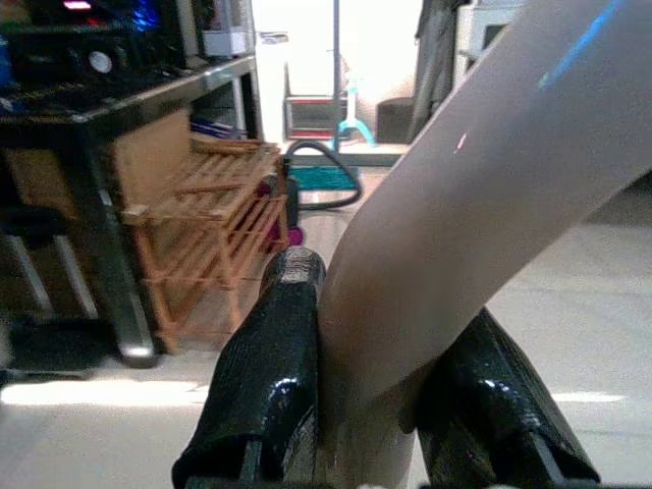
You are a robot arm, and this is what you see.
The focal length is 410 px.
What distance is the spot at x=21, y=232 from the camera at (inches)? Looks like 37.0 in.
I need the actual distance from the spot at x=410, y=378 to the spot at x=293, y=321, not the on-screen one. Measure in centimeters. That's roughly 2.0 cm.
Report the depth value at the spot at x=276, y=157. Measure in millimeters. Depth: 1233 mm.
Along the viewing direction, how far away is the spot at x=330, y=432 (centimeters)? Depth: 7.1 cm.
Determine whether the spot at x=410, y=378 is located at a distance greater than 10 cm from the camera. No.
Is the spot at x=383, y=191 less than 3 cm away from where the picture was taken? No.
